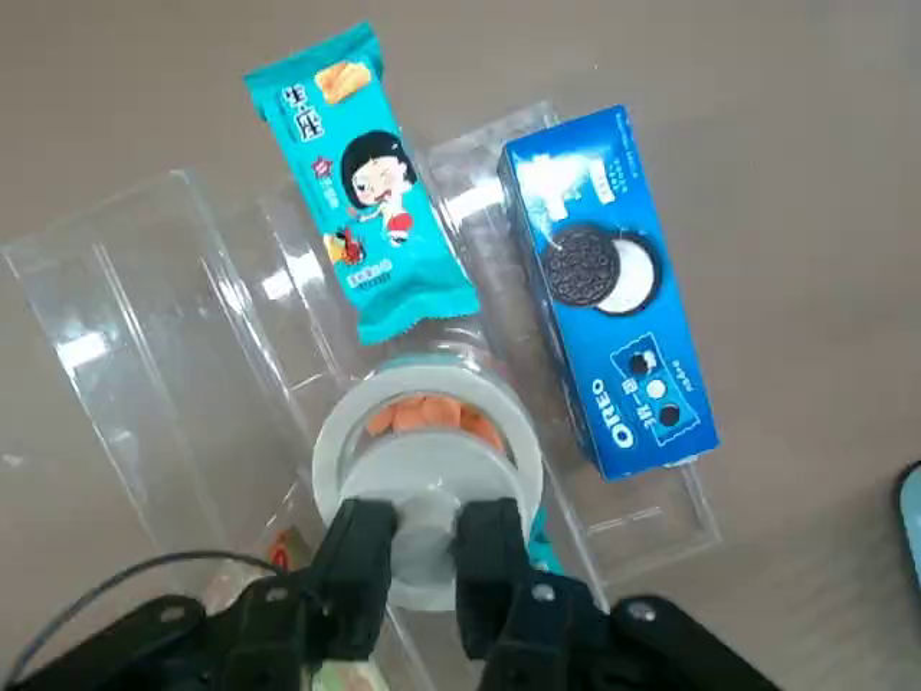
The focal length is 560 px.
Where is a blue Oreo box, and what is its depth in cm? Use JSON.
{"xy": [602, 279], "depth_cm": 27.0}
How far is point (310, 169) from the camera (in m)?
0.22
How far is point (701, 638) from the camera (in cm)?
9.0
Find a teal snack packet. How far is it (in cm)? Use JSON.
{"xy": [321, 100], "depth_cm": 22.2}
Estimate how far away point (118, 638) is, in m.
0.09
